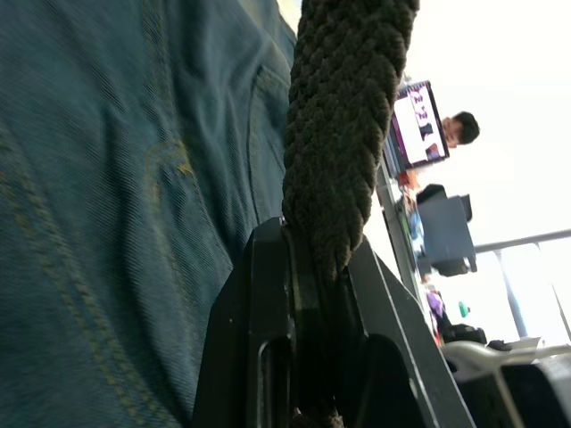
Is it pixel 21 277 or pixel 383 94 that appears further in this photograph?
pixel 21 277

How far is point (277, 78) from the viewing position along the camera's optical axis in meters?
0.292

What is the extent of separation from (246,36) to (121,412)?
0.810ft

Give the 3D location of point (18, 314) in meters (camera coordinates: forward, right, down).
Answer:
(0.104, -0.079, 0.030)

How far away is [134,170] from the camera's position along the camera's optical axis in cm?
15.4

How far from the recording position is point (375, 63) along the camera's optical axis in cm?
6.2

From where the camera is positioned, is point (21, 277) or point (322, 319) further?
point (21, 277)

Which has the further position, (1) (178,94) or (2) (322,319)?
(1) (178,94)

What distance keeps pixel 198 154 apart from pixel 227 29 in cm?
10.1

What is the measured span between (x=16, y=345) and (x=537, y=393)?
0.183m

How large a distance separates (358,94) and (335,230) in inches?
0.99

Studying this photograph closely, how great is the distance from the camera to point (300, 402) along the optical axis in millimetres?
62

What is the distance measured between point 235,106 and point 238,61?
0.116 ft

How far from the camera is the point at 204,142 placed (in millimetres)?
202

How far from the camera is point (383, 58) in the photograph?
2.42 inches

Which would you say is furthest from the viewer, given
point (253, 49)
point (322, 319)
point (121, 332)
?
point (253, 49)

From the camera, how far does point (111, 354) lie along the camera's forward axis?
0.126m

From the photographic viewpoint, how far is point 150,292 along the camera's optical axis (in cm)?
14.4

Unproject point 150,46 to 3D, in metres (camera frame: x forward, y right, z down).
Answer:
(0.181, -0.069, -0.087)

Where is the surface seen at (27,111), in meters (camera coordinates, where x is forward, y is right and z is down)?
(0.119, -0.088, -0.035)

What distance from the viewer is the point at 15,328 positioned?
0.103m

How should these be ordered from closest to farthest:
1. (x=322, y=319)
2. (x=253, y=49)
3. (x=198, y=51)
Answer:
(x=322, y=319), (x=198, y=51), (x=253, y=49)

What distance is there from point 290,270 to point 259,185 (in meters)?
0.193
